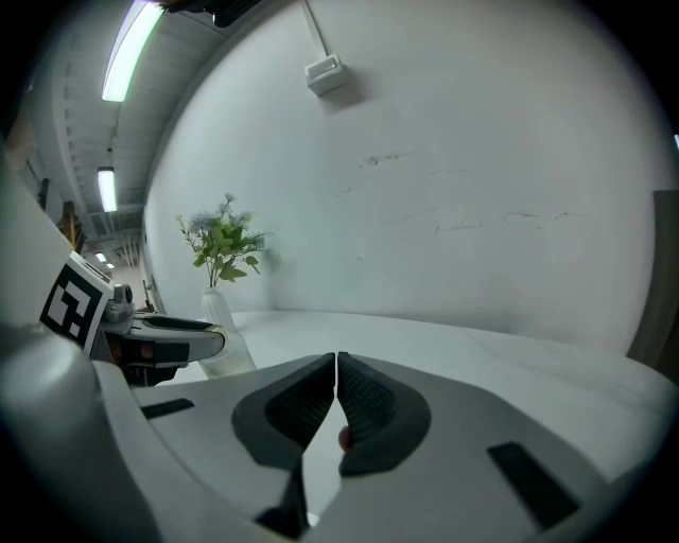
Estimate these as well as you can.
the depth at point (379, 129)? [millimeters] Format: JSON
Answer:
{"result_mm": 239}
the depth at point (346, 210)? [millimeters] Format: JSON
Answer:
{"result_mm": 308}
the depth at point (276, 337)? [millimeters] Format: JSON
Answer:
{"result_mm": 305}
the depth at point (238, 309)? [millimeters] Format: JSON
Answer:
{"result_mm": 574}
